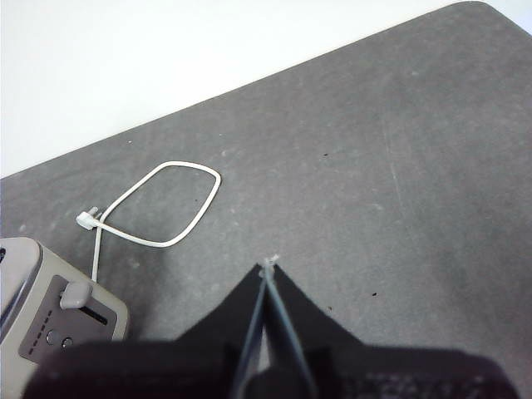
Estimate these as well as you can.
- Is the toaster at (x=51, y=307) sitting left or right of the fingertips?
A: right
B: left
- B: left
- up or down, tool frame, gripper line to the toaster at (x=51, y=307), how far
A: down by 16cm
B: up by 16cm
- A: down by 16cm
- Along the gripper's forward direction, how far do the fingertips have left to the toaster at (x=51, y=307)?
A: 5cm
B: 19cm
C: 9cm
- B: 19cm
